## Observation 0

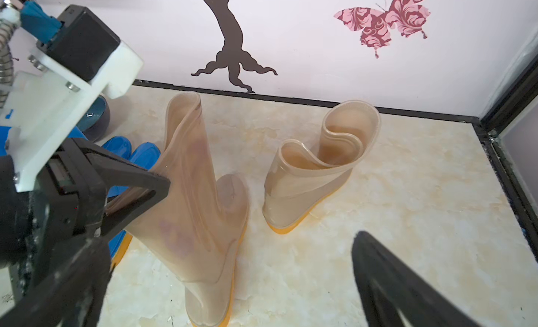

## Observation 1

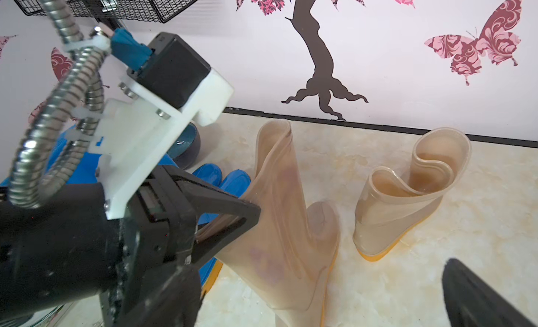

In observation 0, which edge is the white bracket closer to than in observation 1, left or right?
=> left
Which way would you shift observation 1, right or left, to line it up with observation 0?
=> left
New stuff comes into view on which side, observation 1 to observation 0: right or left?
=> right
